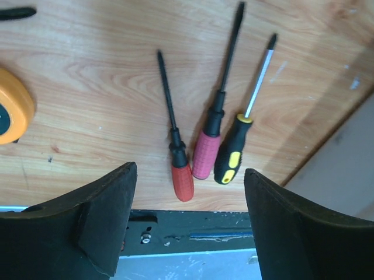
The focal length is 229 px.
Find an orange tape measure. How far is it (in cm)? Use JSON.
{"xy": [11, 105], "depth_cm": 14.9}
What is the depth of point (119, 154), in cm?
22.3
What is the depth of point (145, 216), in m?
0.30
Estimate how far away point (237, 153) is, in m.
0.23
